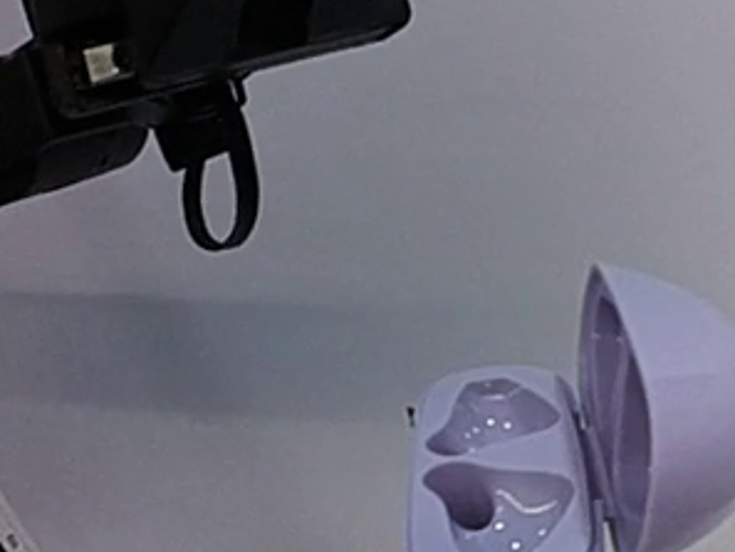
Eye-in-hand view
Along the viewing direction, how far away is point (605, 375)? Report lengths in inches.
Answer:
3.5 in.
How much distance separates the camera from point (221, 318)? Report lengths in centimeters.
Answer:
63.2 cm.
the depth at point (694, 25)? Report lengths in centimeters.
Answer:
52.6 cm.
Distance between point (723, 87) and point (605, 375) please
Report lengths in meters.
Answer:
0.519 m.
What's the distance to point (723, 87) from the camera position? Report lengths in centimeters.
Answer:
53.7 cm.
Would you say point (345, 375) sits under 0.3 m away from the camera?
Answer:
No.
